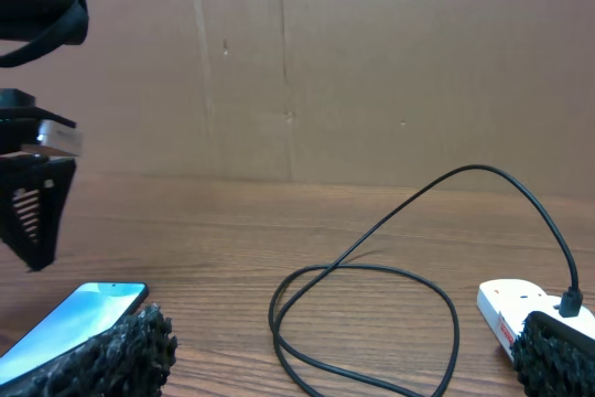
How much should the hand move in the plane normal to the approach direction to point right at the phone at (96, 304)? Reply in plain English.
You'd move 25.1 centimetres left and 17.1 centimetres down.
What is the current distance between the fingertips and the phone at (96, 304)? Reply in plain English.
Around 36.4 centimetres to the phone at (96, 304).
